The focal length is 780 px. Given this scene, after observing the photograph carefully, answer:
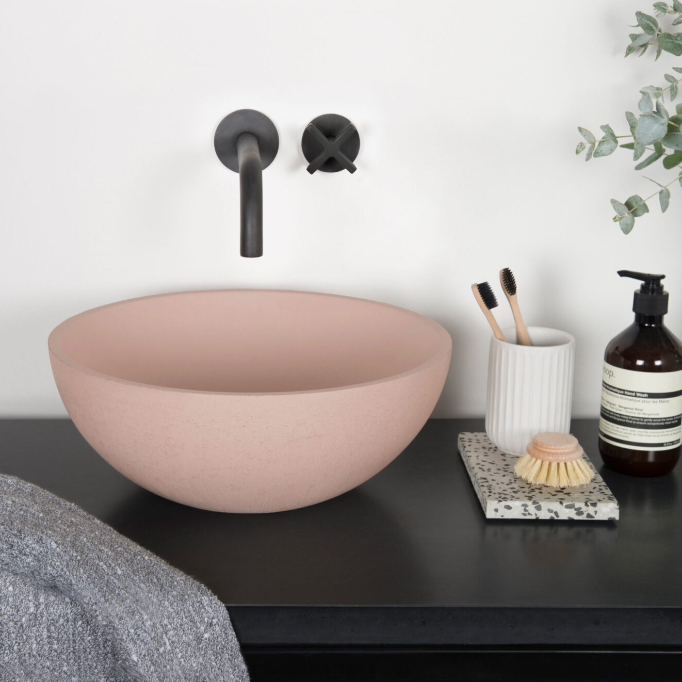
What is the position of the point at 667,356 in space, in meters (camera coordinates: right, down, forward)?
(0.35, 0.02, 0.83)

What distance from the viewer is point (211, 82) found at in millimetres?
985

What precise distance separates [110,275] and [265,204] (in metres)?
0.23

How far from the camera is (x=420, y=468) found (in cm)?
91

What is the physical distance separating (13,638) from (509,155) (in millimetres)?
784

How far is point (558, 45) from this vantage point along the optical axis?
983 mm

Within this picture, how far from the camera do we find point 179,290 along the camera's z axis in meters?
1.05

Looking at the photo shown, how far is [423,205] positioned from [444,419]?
0.29 m

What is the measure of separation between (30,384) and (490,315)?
63cm

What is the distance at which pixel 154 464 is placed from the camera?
0.71 metres

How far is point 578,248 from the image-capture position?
3.44 feet

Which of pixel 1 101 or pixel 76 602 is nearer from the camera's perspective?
pixel 76 602

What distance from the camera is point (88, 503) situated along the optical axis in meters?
0.81

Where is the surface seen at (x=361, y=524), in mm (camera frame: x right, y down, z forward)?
(21, 183, 781)

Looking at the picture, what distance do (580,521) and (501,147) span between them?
1.60ft

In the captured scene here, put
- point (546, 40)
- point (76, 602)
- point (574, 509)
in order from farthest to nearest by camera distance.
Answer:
point (546, 40) → point (574, 509) → point (76, 602)

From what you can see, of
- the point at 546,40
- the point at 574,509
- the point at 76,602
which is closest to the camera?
the point at 76,602

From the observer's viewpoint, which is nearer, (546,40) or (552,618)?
(552,618)

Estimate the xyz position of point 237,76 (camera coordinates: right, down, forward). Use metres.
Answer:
(-0.13, -0.34, 0.98)

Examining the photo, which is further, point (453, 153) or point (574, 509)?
point (453, 153)

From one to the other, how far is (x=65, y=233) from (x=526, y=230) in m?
0.61

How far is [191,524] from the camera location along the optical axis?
2.52 feet

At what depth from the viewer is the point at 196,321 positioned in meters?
1.00
